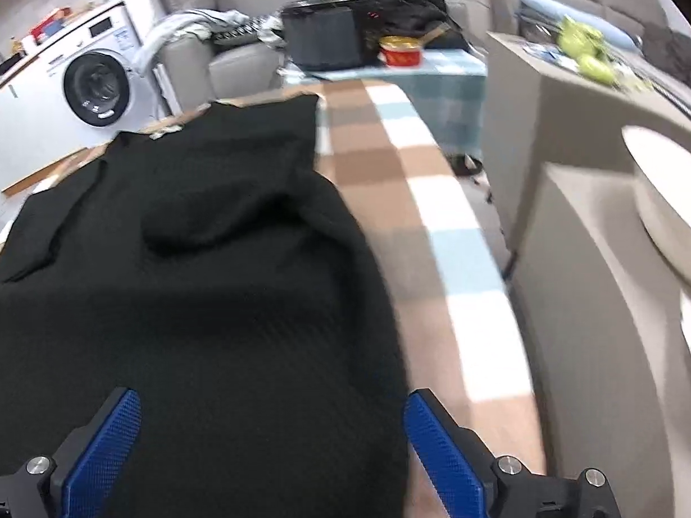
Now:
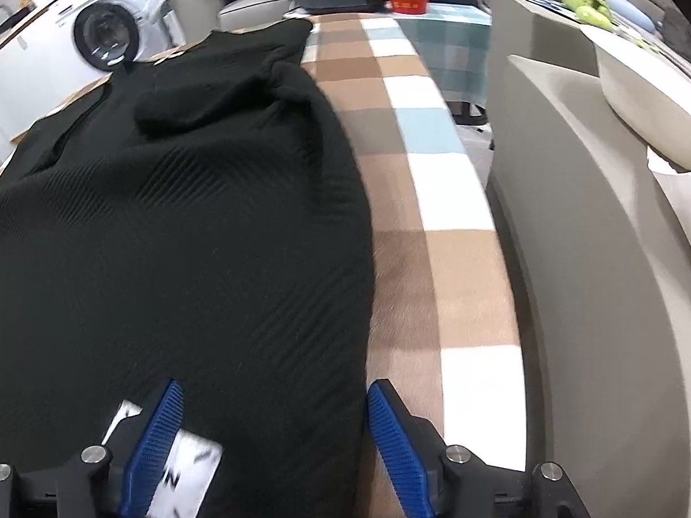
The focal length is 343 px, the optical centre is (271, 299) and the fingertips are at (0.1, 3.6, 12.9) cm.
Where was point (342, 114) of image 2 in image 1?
[373, 240]
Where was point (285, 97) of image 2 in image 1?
[316, 228]
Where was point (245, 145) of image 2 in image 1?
[279, 299]
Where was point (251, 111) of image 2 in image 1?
[275, 233]
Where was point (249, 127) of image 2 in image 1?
[276, 264]
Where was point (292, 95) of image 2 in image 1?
[325, 228]
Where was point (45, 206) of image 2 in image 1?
[52, 322]
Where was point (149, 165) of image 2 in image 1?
[164, 303]
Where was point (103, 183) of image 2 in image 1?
[114, 312]
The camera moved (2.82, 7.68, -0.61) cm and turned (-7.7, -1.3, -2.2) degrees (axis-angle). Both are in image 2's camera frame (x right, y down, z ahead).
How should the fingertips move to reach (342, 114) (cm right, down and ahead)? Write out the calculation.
Match in image 1: (373, 240)
Lens distortion: too large to triangulate
Depth ≈ 25.4 cm
Right of the camera ≈ 6.0 cm
Down from the camera ≈ -15.5 cm
From the fingertips = (right, down, depth) − fingertips = (6.0, -15.5, 25.4) − (0.1, 3.6, 12.9) = (5.9, -19.1, 12.5) cm
Would the fingertips close on that exact spot? no
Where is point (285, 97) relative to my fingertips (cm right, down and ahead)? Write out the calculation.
Match in image 1: (316, 228)
Lens distortion: too large to triangulate
Depth ≈ 24.0 cm
Right of the camera ≈ 1.1 cm
Down from the camera ≈ -16.1 cm
From the fingertips = (right, down, depth) − fingertips = (1.1, -16.1, 24.0) − (0.1, 3.6, 12.9) = (1.0, -19.7, 11.1) cm
Would the fingertips close on that exact spot? no
